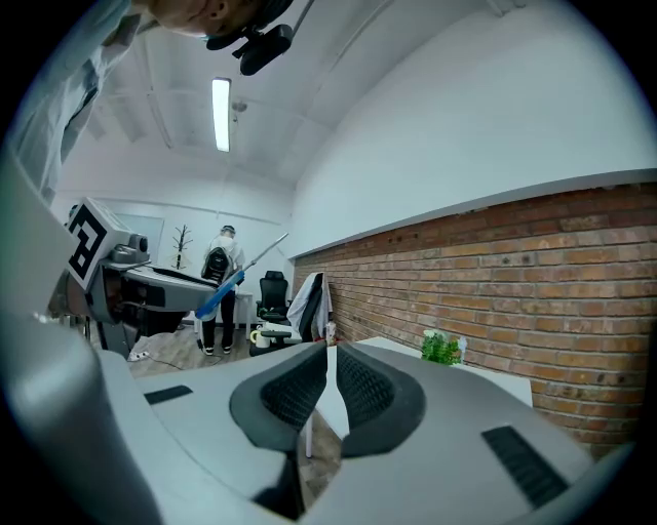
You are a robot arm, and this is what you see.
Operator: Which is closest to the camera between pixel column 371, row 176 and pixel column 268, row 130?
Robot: Pixel column 371, row 176, by the look of it.
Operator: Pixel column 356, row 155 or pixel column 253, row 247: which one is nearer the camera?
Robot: I'd say pixel column 356, row 155.
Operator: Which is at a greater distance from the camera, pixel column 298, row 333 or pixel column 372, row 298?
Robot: It would be pixel column 298, row 333.
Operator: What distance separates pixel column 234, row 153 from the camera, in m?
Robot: I'd estimate 2.50m.
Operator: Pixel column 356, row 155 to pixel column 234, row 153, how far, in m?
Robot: Roughly 2.84m.
